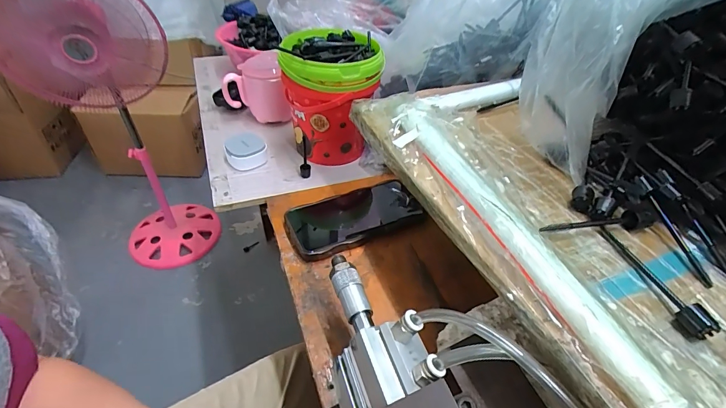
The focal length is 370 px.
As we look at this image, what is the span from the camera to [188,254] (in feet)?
4.219

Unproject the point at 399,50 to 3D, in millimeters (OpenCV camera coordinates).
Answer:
(54, -227, 544)

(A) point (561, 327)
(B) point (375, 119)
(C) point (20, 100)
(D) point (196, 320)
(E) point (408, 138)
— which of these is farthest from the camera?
(C) point (20, 100)

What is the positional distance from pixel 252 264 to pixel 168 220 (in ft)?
1.185

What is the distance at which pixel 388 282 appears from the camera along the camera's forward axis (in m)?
0.399

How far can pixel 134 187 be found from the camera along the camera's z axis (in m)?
1.555

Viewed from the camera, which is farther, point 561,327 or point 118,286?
point 118,286

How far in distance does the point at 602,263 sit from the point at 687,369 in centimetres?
7.3

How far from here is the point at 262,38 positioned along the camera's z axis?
0.672 m

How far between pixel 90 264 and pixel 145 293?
278mm

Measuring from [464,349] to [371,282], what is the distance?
0.593ft

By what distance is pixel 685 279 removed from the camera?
242 millimetres

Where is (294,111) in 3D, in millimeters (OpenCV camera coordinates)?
(-94, -126, 502)

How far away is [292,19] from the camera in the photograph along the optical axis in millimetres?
563

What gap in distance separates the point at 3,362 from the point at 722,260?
0.480 meters

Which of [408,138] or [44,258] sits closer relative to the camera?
[408,138]

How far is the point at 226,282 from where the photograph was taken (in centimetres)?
123.6

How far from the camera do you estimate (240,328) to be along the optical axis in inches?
44.85

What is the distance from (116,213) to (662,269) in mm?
1788

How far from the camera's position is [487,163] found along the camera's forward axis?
0.322m

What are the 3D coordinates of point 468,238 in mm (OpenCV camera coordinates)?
(75, 25, 262)

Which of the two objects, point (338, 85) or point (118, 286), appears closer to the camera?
point (338, 85)

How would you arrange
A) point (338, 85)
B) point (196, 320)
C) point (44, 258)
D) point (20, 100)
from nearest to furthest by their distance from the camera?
1. point (338, 85)
2. point (44, 258)
3. point (196, 320)
4. point (20, 100)
